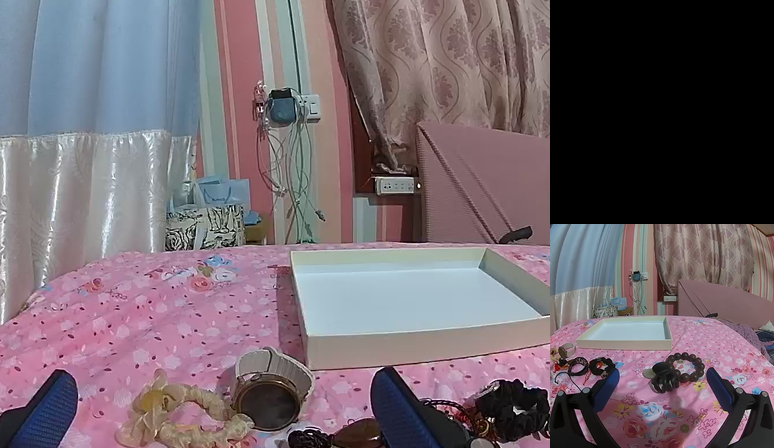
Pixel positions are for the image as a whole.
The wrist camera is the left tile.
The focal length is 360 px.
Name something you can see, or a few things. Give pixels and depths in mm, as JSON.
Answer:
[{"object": "black scrunchie", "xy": [511, 410], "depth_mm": 174}, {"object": "watch", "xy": [271, 393], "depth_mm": 208}, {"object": "white tray", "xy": [442, 347], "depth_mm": 266}, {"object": "dark knotted charm", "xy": [309, 444], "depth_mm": 178}, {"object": "pink floral bedspread", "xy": [165, 321], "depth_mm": 351}, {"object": "brown stone pendant", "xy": [361, 434], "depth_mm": 191}]

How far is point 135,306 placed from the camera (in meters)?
0.384

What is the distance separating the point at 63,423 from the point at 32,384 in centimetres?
22.0

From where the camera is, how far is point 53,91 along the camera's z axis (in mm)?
508

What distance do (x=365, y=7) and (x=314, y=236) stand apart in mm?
829

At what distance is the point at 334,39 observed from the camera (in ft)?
3.584

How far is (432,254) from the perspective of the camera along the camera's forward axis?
481 millimetres

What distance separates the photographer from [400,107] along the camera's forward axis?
114.4 cm

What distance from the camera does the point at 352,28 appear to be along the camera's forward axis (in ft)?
3.383

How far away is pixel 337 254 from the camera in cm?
49.5

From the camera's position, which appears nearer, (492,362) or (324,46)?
(492,362)

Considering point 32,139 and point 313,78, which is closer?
point 32,139

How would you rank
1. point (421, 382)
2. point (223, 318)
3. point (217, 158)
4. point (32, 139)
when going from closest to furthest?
point (421, 382) → point (223, 318) → point (32, 139) → point (217, 158)

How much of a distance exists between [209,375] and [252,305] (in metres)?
0.139

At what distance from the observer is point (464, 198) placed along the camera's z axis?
1.101 metres

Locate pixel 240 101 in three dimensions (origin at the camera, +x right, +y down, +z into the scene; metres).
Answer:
(-0.114, -0.450, 1.251)

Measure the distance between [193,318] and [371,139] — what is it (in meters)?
0.982

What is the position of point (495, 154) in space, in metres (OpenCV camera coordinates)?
(0.811, -0.277, 1.114)
